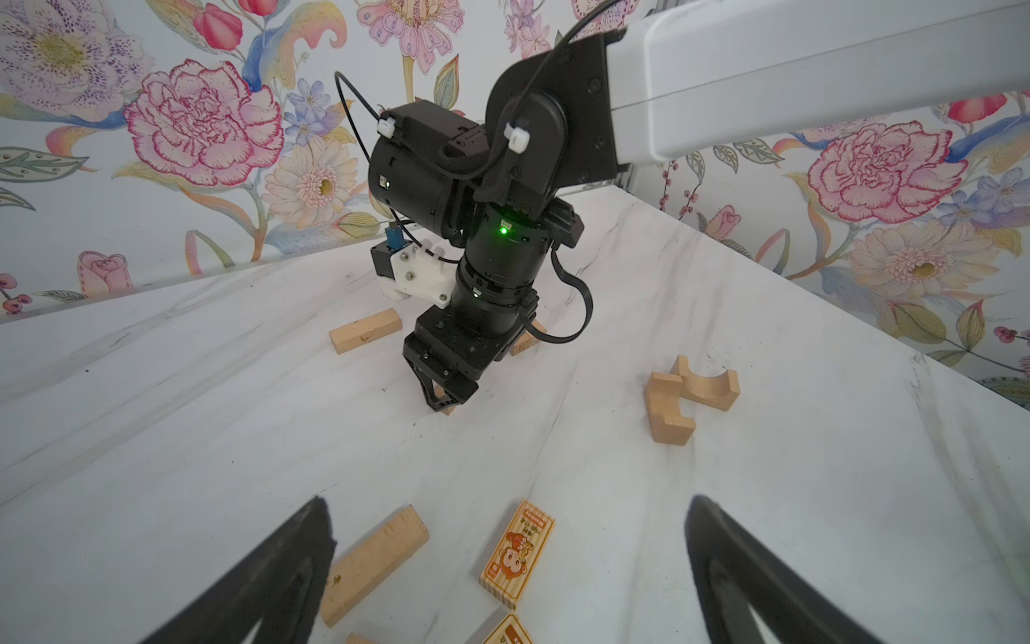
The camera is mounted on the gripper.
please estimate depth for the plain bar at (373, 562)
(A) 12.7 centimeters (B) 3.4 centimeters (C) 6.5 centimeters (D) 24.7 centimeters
D

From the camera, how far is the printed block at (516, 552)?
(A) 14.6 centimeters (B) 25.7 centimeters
B

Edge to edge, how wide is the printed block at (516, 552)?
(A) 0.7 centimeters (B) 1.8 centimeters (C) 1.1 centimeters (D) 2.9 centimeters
D

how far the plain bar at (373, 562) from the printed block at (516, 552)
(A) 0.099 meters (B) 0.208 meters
A

